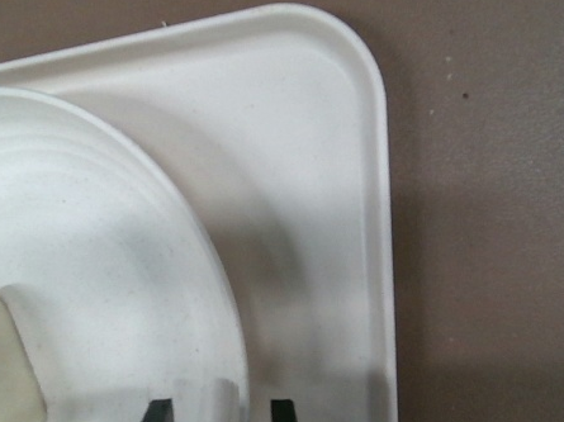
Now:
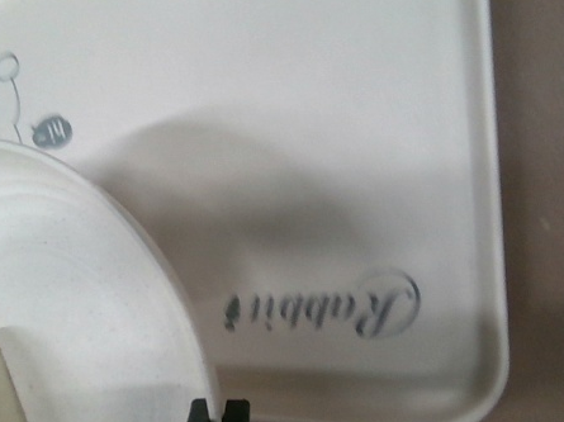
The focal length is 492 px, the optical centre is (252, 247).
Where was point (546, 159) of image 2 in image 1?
[454, 396]
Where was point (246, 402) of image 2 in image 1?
on the gripper
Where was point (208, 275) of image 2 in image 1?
out of view
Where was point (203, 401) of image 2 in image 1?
on the gripper
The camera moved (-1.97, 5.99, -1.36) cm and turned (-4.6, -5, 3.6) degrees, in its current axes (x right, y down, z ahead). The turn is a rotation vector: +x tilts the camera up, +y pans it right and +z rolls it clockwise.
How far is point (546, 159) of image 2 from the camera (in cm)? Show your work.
Same point in image 1: (454, 396)
Lens distortion: small
Without the rotation = (454, 396) rotated by (4.6, 5, -3.6) degrees = (509, 345)
Parallax in y = 345 - 159 = 186 px
Pixels from centre = 345 - 247 = 98 px
Depth = (focal length · move down - pixels from centre · move ahead) / parallax = (492 · 5.99 - 98 · (-1.36)) / 186 = (2947.08 - (-133.28)) / 186 = 3080.36 / 186 = 16.6 cm
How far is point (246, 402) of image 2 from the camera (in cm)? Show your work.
Same point in image 1: it moves with the camera, so can't triangulate
Depth by eye ≈ 15.7 cm
